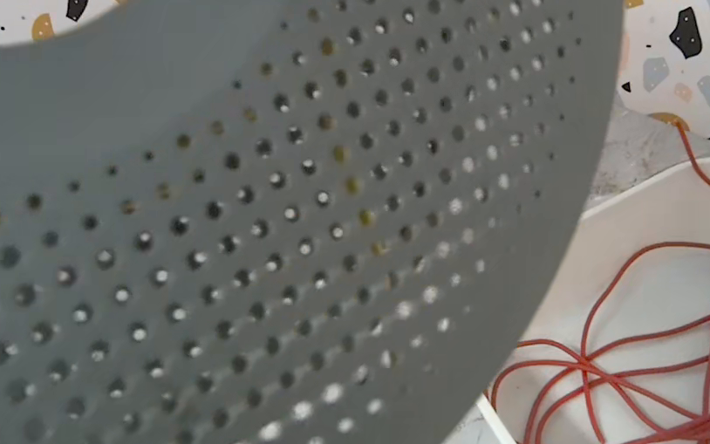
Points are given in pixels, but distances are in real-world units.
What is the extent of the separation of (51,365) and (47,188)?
1.8 centimetres

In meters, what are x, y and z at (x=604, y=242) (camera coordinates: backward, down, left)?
(-0.390, 0.012, -0.172)

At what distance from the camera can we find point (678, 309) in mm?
373

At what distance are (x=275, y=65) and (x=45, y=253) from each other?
0.033m

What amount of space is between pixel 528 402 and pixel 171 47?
341mm

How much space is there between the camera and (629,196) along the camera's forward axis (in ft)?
1.245

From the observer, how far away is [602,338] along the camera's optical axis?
37.6 centimetres

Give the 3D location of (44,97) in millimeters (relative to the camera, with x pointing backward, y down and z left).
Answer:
(-71, -14, 35)

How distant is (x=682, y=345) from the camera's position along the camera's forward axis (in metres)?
0.355

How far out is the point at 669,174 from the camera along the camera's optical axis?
38.1 cm

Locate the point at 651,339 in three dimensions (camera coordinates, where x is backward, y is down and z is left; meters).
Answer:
(-0.365, 0.070, -0.191)

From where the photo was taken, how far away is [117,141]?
0.234ft

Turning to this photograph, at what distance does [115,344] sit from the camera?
71 millimetres

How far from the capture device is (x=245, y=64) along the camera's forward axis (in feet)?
0.243

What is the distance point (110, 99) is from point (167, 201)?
0.043ft

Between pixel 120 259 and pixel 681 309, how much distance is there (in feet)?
1.279

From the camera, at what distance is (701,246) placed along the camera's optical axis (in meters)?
0.388
